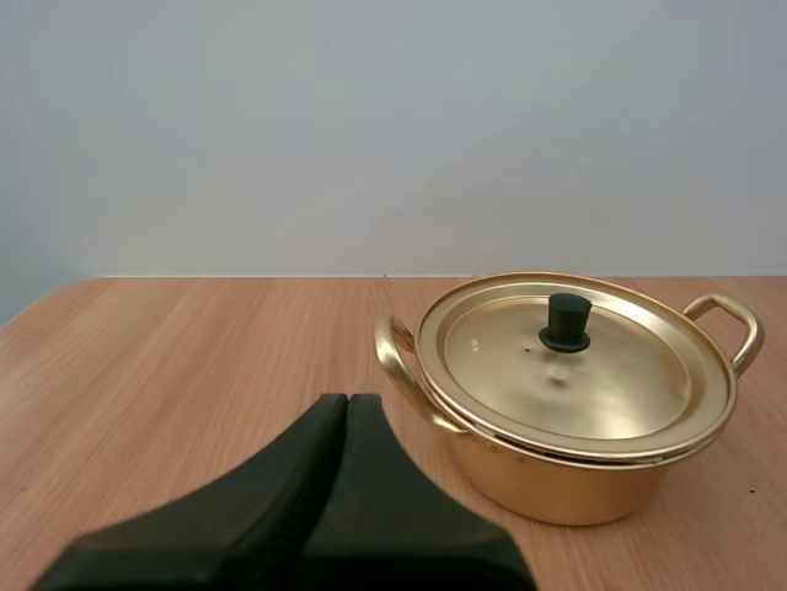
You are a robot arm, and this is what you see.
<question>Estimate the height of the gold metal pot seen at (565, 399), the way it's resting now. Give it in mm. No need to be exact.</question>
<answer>The gold metal pot seen at (565, 399) rises 98 millimeters from the work surface.</answer>
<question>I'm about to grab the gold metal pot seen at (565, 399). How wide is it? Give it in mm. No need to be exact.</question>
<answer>The breadth of the gold metal pot seen at (565, 399) is about 156 millimeters.</answer>
